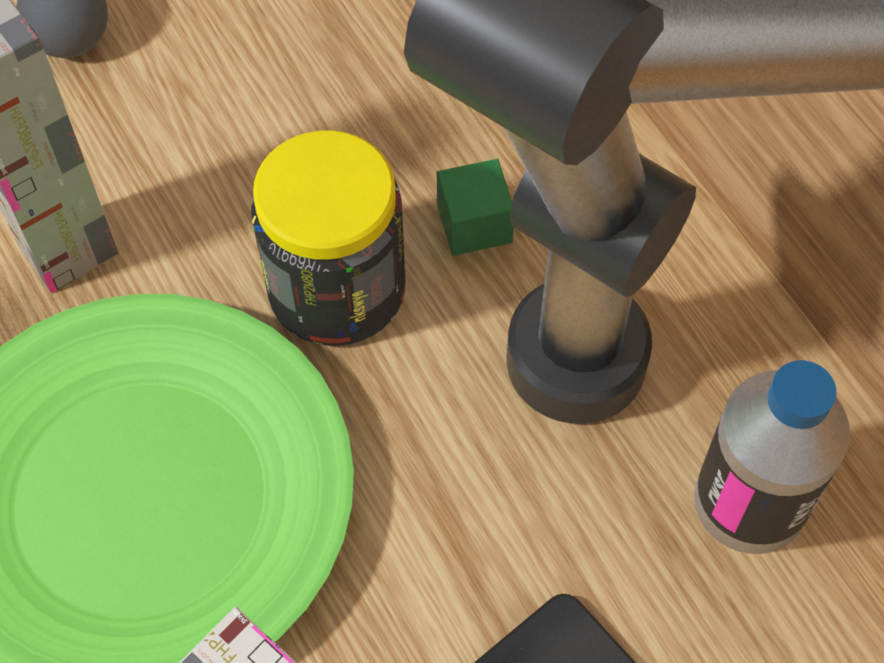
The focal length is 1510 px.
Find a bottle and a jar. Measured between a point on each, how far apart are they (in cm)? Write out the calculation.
Bottle: pixel (771, 457), depth ≈ 72.7 cm
Jar: pixel (330, 237), depth ≈ 78.3 cm
Gap across the image ≈ 24.3 cm
Depth gap = 78.3 - 72.7 = 5.6 cm
Straight-line distance = sqrt(gap across the image^2 + depth gap^2) = sqrt(24.3^2 + 5.6^2) = 24.9 cm
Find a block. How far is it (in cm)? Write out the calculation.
Position in the image: (474, 206)
Edge pixels: (466, 165), (484, 248)
Size in the image = sqrt((484 - 466)^2 + (248 - 165)^2) = 85 px
Physical size ≈ 5.1 cm
Distance from the camera = focal length * physical size / size in the image = 1510 * 5.1 / 85 = 90.6 cm
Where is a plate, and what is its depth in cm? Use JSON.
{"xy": [161, 480], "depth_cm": 83.4}
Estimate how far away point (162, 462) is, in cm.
83.9
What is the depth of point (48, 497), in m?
0.83
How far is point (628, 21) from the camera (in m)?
0.49
